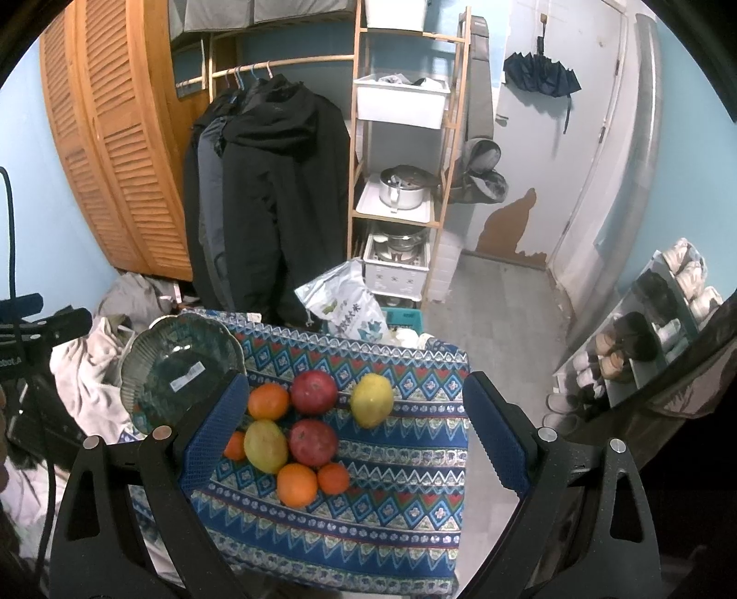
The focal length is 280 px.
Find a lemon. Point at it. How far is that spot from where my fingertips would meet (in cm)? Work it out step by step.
Where the fingertips would meet: at (359, 376), depth ≈ 12.9 cm
Lemon: at (372, 406), depth ≈ 38.3 cm
Forward = object depth - fingertip depth = 38.3 - 12.9 = 25.4 cm
Right of the fingertips ≈ 2.1 cm
Down from the fingertips ≈ 11.7 cm
Distance = √(forward² + right² + down²) = √(25.4² + 2.1² + 11.7²) = 28.0 cm
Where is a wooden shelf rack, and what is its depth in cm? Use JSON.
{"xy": [396, 218], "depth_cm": 86.9}
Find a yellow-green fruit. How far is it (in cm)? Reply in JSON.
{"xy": [266, 446], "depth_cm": 33.2}
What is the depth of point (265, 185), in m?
0.673
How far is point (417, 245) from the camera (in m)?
1.013
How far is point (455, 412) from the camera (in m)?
0.400
